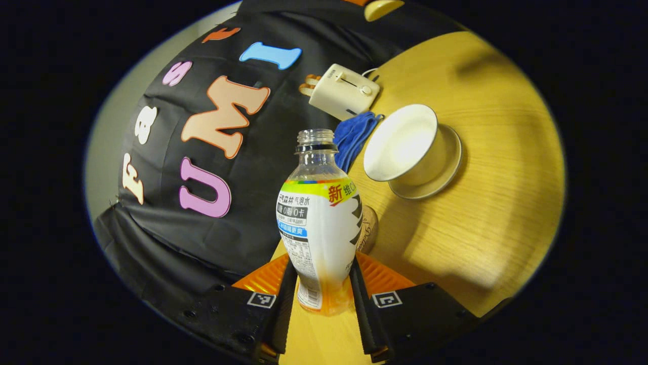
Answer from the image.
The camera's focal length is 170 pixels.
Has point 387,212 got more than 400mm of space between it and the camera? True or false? False.
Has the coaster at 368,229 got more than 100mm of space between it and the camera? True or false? True.
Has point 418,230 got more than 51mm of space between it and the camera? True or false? True.
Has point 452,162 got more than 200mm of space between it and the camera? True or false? False.
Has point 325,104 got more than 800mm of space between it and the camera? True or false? False.
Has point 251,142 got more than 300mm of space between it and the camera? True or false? True.
